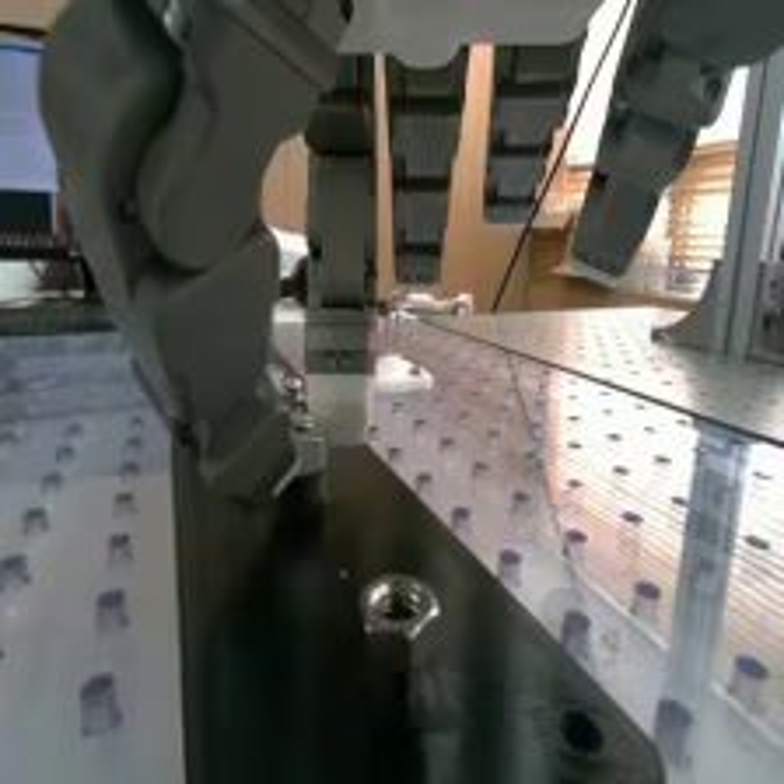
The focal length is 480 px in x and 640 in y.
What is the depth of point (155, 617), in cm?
10.9
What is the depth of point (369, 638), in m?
0.08
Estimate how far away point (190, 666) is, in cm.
8.8
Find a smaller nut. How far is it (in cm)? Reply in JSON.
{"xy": [397, 607], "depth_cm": 8.5}
